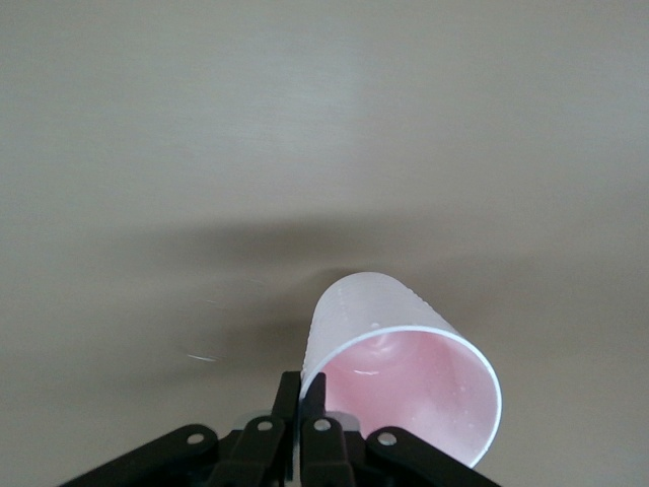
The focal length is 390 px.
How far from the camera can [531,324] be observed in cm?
29.4

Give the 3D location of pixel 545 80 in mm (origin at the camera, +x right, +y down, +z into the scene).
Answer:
(146, -113, 262)

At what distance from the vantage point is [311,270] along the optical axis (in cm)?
27.1

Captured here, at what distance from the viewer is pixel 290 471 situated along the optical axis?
0.419 ft

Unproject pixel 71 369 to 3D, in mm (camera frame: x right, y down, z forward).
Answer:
(-176, 84, 267)

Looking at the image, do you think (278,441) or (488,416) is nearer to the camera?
(278,441)

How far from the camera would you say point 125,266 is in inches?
10.18

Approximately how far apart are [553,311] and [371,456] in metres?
0.245

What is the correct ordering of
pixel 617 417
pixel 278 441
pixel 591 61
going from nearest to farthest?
pixel 278 441
pixel 591 61
pixel 617 417

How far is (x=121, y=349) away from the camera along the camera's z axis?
268 millimetres

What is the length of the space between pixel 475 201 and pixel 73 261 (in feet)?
0.894

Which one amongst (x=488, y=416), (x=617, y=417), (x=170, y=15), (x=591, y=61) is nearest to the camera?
(x=488, y=416)

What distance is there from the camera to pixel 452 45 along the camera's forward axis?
0.252 m

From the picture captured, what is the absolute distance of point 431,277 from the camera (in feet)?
0.917

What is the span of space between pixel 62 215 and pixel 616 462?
460 millimetres

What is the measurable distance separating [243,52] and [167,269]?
147 millimetres

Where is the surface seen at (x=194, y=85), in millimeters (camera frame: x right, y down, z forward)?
(-83, -101, 243)

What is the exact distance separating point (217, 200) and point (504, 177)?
19.6cm

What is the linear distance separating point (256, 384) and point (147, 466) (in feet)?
0.622

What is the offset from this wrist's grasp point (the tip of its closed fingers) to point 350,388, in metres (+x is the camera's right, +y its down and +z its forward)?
(0.021, 0.006, 0.028)

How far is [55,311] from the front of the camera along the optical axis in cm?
25.9

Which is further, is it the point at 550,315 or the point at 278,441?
the point at 550,315

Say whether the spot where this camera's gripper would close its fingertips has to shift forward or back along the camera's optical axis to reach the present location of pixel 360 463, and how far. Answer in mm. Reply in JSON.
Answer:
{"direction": "back", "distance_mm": 56}

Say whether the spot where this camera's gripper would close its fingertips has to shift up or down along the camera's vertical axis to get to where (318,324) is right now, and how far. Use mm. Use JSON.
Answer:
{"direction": "up", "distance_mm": 29}

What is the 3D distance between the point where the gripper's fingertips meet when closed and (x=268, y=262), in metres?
0.119

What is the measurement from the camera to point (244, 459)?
0.318 ft

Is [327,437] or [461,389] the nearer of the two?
[327,437]
